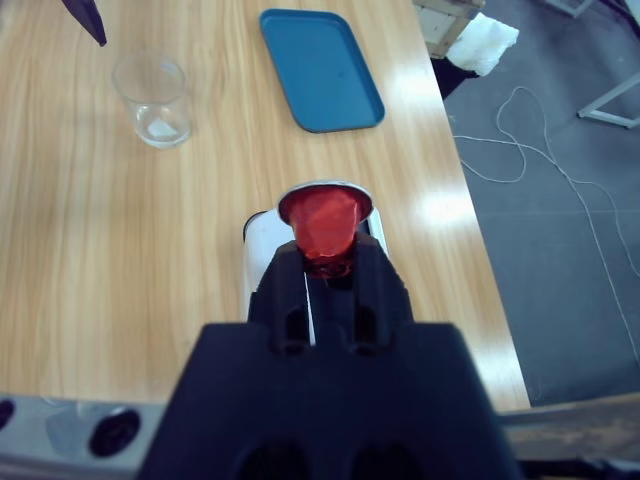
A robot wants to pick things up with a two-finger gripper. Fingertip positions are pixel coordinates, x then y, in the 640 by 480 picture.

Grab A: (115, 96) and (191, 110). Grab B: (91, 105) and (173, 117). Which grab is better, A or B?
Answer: A

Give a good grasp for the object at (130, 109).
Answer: [[115, 102], [192, 104]]

